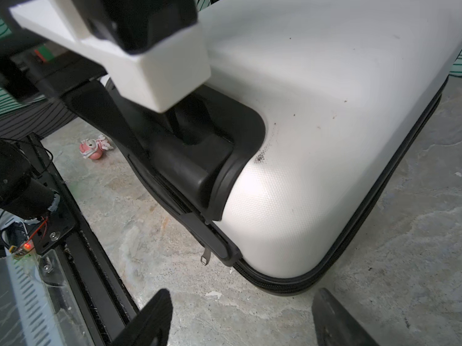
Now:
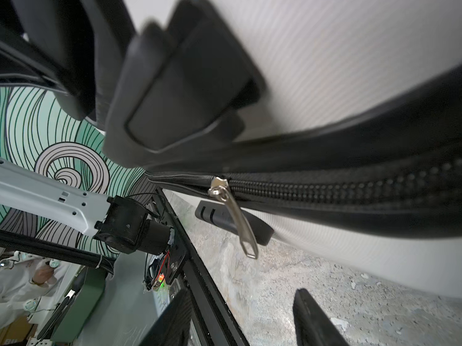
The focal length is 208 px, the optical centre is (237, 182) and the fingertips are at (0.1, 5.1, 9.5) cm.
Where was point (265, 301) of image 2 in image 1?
[162, 278]
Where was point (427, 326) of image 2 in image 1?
[261, 295]
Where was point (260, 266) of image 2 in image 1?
[163, 250]
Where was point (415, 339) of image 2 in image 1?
[254, 302]
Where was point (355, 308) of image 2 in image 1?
[228, 285]
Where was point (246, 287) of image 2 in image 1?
[146, 266]
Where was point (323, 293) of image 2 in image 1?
[210, 275]
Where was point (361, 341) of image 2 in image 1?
[227, 304]
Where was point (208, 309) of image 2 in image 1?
[97, 282]
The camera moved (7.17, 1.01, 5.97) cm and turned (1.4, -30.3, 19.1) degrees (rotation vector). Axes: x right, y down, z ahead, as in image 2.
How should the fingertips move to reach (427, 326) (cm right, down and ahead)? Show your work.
Same point in image 1: (261, 295)
Lens distortion: small, but non-square pixels can throw off triangulation
Depth ≈ 14.4 cm
Right of the camera ≈ 13.2 cm
Down from the camera ≈ 9.4 cm
From the fingertips = (right, down, depth) − fingertips = (13.2, 9.4, 14.4) − (0.1, 5.1, 9.5) = (13.1, 4.3, 4.9) cm
Is that point where the fingertips would close? no
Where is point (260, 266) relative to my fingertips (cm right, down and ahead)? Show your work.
Same point in image 1: (163, 250)
Lens distortion: small
Corrected for the turn = (163, 250) rotated by (-1.4, 30.3, -19.1) degrees = (301, 257)
Parallax in x = 301 − 260 = 41 px
Pixels from centre = 301 − 237 = 64 px
Depth = (focal length × move right − pixels from centre × move ahead) / parallax = (208 × 7.17 − 64 × 5.97) / 41 = (1491.36 − 382.08) / 41 = 1109.28 / 41 = 27.1 cm
Right of the camera ≈ 3.0 cm
Down from the camera ≈ 10.3 cm
From the fingertips = (right, down, depth) − fingertips = (3.0, 10.3, 27.1) − (0.1, 5.1, 9.5) = (2.9, 5.2, 17.6) cm
Is that point where the fingertips would close? no
